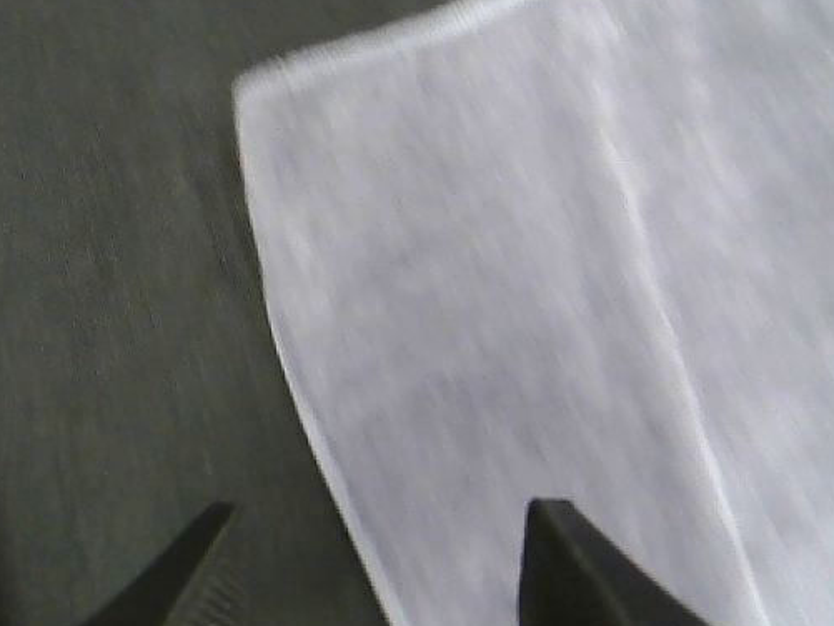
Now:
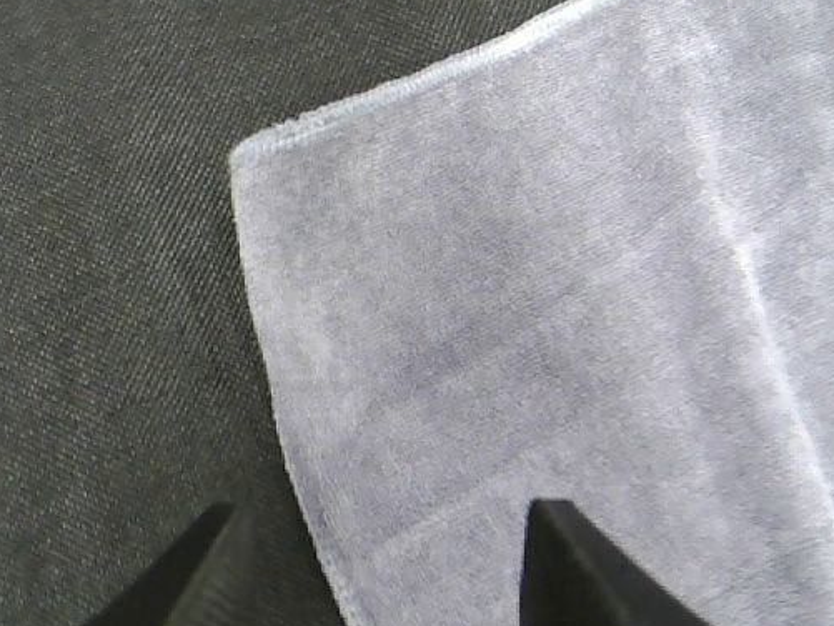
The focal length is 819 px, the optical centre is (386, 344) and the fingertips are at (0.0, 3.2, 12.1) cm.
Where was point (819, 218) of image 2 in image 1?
[691, 170]
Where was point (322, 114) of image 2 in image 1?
[305, 57]
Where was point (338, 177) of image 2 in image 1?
[320, 113]
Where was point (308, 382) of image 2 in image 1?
[294, 278]
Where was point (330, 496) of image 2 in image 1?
[310, 372]
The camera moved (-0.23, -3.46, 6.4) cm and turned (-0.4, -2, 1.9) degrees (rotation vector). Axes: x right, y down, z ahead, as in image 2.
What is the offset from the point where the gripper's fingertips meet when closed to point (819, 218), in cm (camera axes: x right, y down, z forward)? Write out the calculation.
Match in image 1: (691, 170)
Lens distortion: small
Corrected for the turn = (691, 170) rotated by (0.4, 2, -1.9) degrees = (718, 151)
Parallax in x = 718 - 819 = -101 px
Pixels from centre = 718 - 386 = 332 px
Depth = (focal length · move right - pixels from centre · move ahead) / parallax = (819 · (-0.23) - 332 · 6.4) / (-101) = (-188.37 - 2124.8) / (-101) = -2313.17 / (-101) = 22.9 cm
Right of the camera = (x - centre x) · depth / focal length = (819 - 386) · 22.9 / 819 = 12.1 cm
Down from the camera = (y - centre y) · depth / focal length = (218 - 344) · 22.9 / 819 = -3.5 cm
Offset = (right, down, depth) - fingertips = (12.1, -3.5, 22.9) - (0.0, 3.2, 12.1) = (12.1, -6.7, 10.8) cm
Would the fingertips close on that exact spot? no
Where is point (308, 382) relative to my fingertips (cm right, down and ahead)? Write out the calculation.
Match in image 1: (294, 278)
Lens distortion: small
Corrected for the turn = (294, 278) rotated by (0.4, 2, -1.9) degrees = (321, 275)
Parallax in y = 275 - 382 = -107 px
Pixels from centre = 275 - 344 = -69 px
Depth = (focal length · move down - pixels from centre · move ahead) / parallax = (819 · (-3.46) - (-69) · 6.4) / (-107) = (-2833.74 - (-441.6)) / (-107) = -2392.14 / (-107) = 22.4 cm
Right of the camera = (x - centre x) · depth / focal length = (308 - 386) · 22.4 / 819 = -2.1 cm
Down from the camera = (y - centre y) · depth / focal length = (382 - 344) · 22.4 / 819 = 1.0 cm
Offset = (right, down, depth) - fingertips = (-2.1, 1.0, 22.4) - (0.0, 3.2, 12.1) = (-2.1, -2.2, 10.3) cm
Would the fingertips close on that exact spot? no
